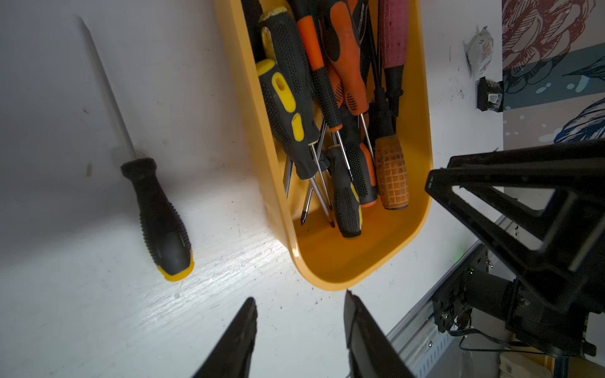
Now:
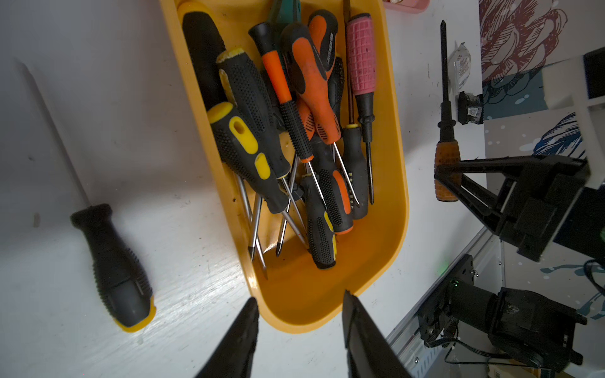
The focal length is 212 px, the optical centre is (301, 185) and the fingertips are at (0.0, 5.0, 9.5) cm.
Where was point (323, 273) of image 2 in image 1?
[348, 242]
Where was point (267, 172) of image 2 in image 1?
[301, 134]
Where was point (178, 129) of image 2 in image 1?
[215, 94]
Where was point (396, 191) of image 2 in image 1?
[421, 169]
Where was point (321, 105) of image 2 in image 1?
[353, 74]
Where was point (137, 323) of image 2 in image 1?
[179, 273]
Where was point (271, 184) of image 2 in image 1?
[302, 149]
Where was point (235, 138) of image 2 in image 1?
[276, 94]
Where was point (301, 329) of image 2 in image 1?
[333, 286]
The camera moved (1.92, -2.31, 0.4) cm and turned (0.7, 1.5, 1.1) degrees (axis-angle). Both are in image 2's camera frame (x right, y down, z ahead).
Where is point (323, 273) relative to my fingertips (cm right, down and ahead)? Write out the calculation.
Same point in image 1: (348, 242)
Lens distortion: small
Corrected for the turn = (348, 242) rotated by (-0.7, -1.5, -1.1) degrees = (343, 244)
Shift in y = 244 − 273 = -29 px
Pixels from centre = 244 − 185 = 59 px
Depth = (focal length × move down − pixels from centre × move ahead) ÷ shift = (212 × (-2.31) − 59 × 0.4) ÷ (-29) = (-489.72 − 23.6) ÷ (-29) = -513.32 ÷ (-29) = 17.7 cm
Right of the camera ≈ 1.9 cm
Down from the camera ≈ 6.9 cm
Offset = (right, down, depth) − fingertips = (1.9, 6.9, 17.7) − (0.0, 5.0, 9.5) = (1.9, 1.9, 8.2) cm
Between the fingers? no
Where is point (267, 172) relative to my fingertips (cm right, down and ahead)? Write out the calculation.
Same point in image 1: (301, 134)
Lens distortion: small
Corrected for the turn = (301, 134) rotated by (-0.7, -1.5, -1.1) degrees = (295, 137)
Shift in y = 137 − 172 = -35 px
Pixels from centre = 137 − 185 = -48 px
Depth = (focal length × move down − pixels from centre × move ahead) ÷ shift = (212 × (-2.31) − (-48) × 0.4) ÷ (-35) = (-489.72 − (-19.2)) ÷ (-35) = -470.52 ÷ (-35) = 13.4 cm
Right of the camera = (x − centre x) × depth ÷ focal length = (267 − 301) × 13.4 ÷ 212 = -2.1 cm
Down from the camera = (y − centre y) × depth ÷ focal length = (172 − 185) × 13.4 ÷ 212 = -0.8 cm
Offset = (right, down, depth) − fingertips = (-2.1, -0.8, 13.4) − (0.0, 5.0, 9.5) = (-2.1, -5.8, 3.9) cm
Between the fingers? no
